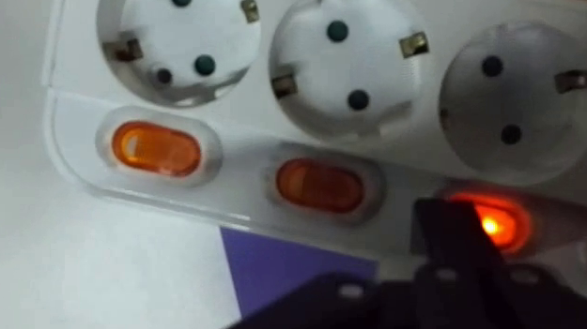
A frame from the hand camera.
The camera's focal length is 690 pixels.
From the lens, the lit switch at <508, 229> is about 17.0 cm away.
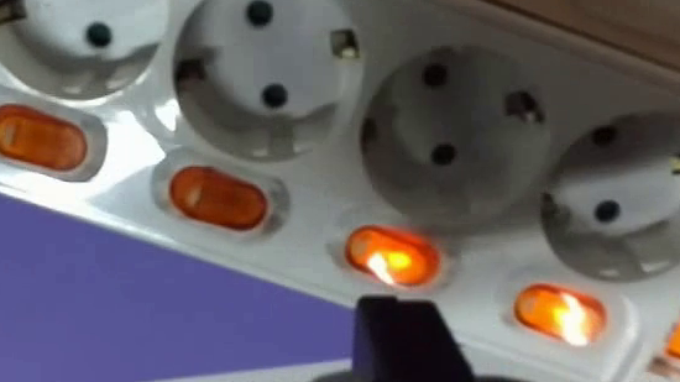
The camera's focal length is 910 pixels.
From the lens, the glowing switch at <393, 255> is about 20.8 cm away.
